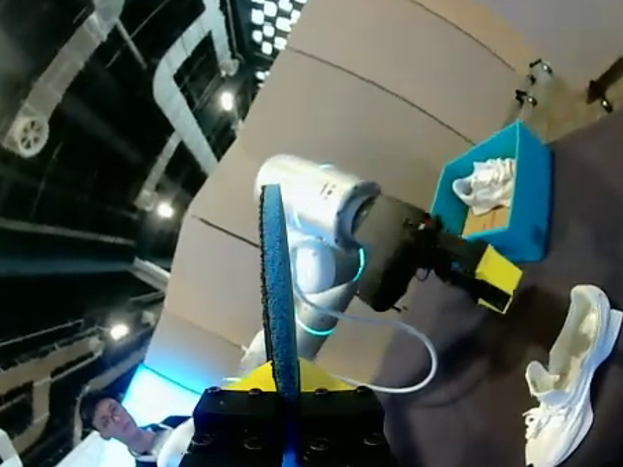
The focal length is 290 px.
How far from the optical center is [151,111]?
5.035 meters

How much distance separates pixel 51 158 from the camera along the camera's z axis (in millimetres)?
3136

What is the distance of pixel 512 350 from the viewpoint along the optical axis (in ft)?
1.514

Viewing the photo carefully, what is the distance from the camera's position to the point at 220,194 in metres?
1.796

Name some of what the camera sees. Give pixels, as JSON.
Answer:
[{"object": "insole", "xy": [274, 282]}]

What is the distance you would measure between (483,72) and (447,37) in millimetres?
390

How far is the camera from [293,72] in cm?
187.9

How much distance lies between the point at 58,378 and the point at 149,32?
281.98 inches

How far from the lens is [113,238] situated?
5.449 metres

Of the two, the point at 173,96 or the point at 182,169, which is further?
the point at 182,169

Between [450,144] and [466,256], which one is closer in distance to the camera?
[466,256]

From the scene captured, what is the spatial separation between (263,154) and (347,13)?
129.9cm

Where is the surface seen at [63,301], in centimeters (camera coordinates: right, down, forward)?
(-496.1, 128.2, 412.8)

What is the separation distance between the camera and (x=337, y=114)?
76.32 inches

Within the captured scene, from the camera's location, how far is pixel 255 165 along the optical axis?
1925mm

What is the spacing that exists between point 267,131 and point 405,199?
1.100 metres

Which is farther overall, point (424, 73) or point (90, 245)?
point (90, 245)

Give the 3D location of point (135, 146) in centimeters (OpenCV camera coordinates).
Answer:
(-366.3, -192.5, 511.7)
